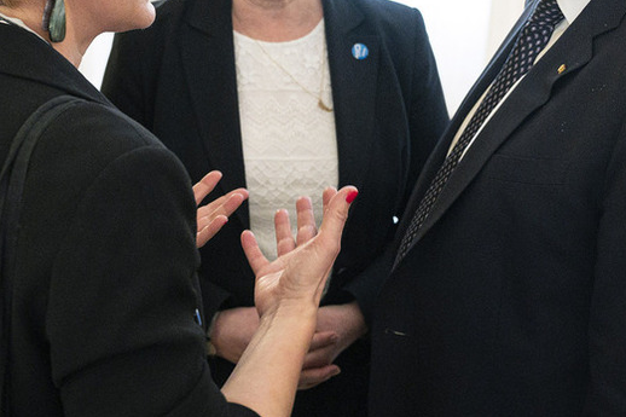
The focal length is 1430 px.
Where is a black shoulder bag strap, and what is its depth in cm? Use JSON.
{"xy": [4, 277], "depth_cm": 99.9}
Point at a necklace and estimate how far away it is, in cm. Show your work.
Location: (296, 80)
Endpoints: (251, 40), (331, 105)
Apparent size = sqrt((331 - 251)^2 + (105 - 40)^2) = 103 px
Physical size ≈ 12.5 cm
Distance = focal length * physical size / apparent size = 1430 * 12.5 / 103 = 173.5 cm
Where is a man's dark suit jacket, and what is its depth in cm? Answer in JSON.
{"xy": [607, 245], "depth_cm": 116.5}
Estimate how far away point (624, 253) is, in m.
1.153
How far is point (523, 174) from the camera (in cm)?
122.7
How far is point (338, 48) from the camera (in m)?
1.740
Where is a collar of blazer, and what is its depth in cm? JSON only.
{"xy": [558, 57], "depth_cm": 126.2}
